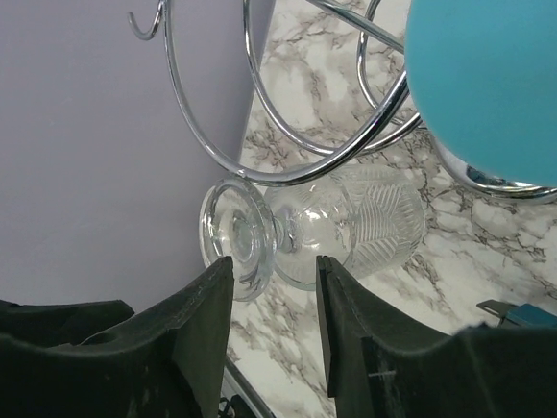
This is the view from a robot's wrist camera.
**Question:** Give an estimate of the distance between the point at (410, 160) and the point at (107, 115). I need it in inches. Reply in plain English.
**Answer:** The vector from the point at (410, 160) to the point at (107, 115) has a length of 15.6 in.

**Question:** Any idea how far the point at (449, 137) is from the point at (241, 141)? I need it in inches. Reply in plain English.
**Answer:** From the point at (449, 137) to the point at (241, 141) it is 22.1 in.

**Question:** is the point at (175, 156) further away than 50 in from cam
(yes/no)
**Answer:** no

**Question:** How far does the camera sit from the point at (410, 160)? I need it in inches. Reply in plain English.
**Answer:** The distance between the lens and the point at (410, 160) is 14.3 in.

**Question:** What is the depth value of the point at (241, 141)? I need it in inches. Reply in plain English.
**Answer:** Along the camera's viewing axis, the point at (241, 141) is 24.9 in out.

